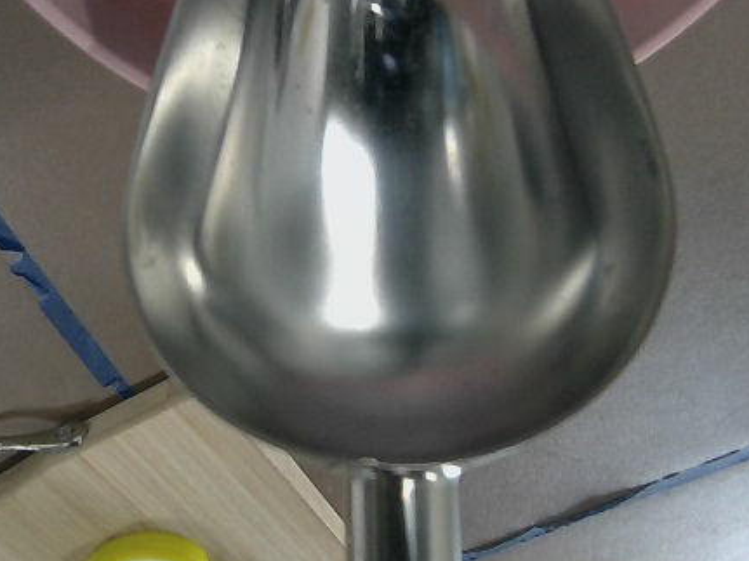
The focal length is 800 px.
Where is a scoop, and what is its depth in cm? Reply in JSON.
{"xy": [400, 198], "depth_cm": 11.5}
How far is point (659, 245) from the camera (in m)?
0.128
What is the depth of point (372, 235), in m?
0.114
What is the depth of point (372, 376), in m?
0.113
